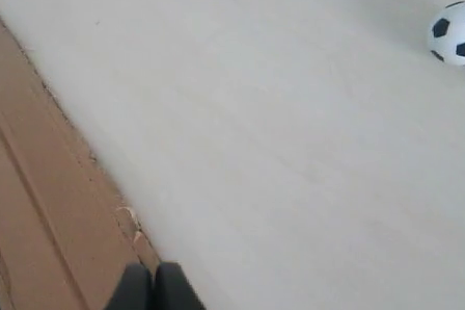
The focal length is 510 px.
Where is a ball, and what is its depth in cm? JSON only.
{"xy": [459, 34], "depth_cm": 28.3}
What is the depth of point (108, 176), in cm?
44.1
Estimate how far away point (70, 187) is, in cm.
45.7
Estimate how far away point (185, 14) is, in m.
0.47
